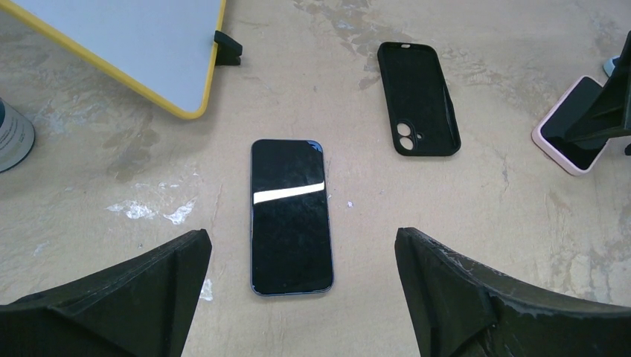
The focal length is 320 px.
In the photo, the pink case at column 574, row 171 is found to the right of the gripper.
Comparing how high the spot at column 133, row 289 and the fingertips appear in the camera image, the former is lower.
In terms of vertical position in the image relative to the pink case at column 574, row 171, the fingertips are further down.
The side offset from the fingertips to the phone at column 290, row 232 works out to 1.9 centimetres left.
